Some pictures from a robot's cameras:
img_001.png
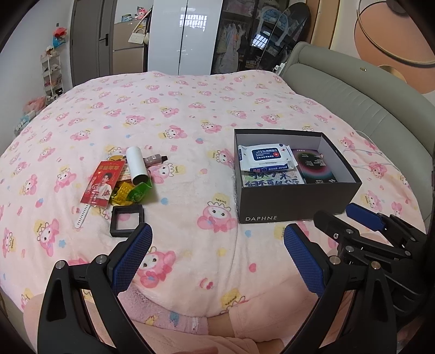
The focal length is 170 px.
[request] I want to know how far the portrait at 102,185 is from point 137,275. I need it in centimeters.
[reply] ~22.8 cm.
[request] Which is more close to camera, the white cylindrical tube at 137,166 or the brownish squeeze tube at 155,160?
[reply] The white cylindrical tube.
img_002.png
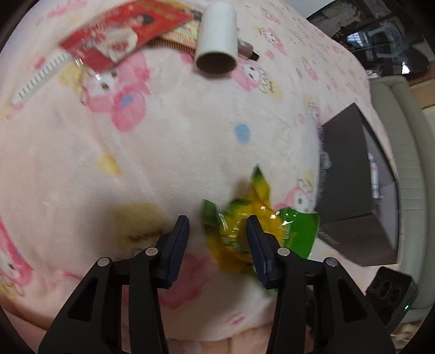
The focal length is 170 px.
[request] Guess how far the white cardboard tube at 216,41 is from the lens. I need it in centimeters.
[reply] ~11.6 cm.
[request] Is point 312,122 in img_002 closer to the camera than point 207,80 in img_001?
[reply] Yes.
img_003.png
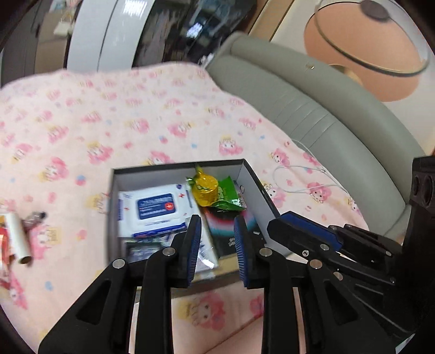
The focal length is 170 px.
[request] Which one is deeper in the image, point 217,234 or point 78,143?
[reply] Point 78,143.
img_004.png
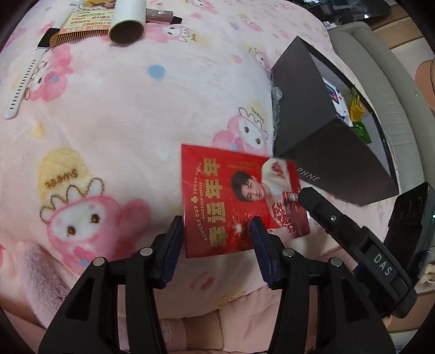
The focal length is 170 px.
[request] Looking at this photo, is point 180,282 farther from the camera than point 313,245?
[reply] No.
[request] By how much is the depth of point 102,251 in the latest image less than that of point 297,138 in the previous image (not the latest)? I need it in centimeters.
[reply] 52.6 cm.
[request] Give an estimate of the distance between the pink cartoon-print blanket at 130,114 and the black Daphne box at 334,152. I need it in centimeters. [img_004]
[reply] ~20.7 cm.
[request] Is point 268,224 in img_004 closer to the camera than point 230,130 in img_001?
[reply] Yes.
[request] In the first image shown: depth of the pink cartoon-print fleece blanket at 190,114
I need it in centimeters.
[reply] ~66.2 cm.
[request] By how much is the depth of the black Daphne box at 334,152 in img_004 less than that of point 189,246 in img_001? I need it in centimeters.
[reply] 13.7 cm.
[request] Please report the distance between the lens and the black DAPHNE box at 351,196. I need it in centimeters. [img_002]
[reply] ~15.9 cm.
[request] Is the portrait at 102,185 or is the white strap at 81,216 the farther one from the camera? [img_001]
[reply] The portrait.
